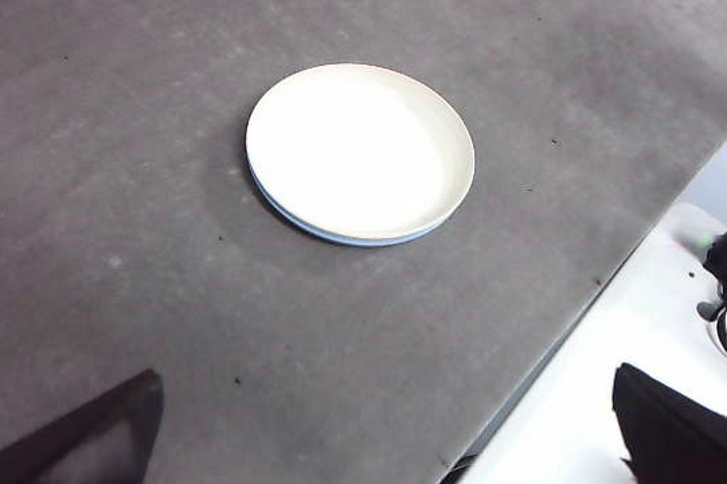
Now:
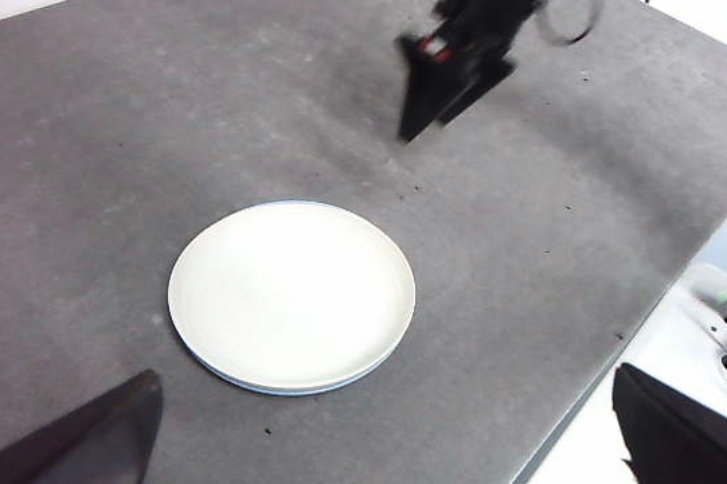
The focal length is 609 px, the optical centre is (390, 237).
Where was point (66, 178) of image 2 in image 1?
[8, 96]
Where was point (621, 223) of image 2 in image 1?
[607, 159]
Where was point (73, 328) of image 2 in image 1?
[26, 271]
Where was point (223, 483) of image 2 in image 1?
[194, 435]
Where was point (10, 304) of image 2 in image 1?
out of view
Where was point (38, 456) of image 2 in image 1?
on the gripper
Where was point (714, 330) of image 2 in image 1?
[691, 275]
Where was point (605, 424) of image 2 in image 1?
[577, 371]
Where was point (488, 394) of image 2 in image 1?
[463, 342]
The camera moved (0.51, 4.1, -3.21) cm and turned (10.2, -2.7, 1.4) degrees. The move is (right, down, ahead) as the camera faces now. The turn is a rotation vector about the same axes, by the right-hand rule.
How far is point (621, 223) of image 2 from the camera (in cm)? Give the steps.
In image 1: (607, 159)
Lens distortion: small
Corrected for the turn = (607, 159) rotated by (-10.2, 2.7, -1.4) degrees = (637, 262)
Parallax in y = 262 - 223 = 39 px
Pixels from centre = 262 - 237 = 25 px
Depth = (focal length · move down - pixels from centre · move ahead) / parallax = (609 · 4.1 - 25 · (-3.21)) / 39 = (2496.9 - (-80.25)) / 39 = 2577.15 / 39 = 66.1 cm
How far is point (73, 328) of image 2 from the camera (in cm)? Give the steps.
In image 1: (26, 271)
Lens distortion: small
Corrected for the turn = (26, 271) rotated by (-10.2, 2.7, -1.4) degrees = (57, 388)
Parallax in y = 388 - 328 = 60 px
Pixels from centre = 388 - 237 = 151 px
Depth = (focal length · move down - pixels from centre · move ahead) / parallax = (609 · 4.1 - 151 · (-3.21)) / 60 = (2496.9 - (-484.71)) / 60 = 2981.61 / 60 = 49.7 cm
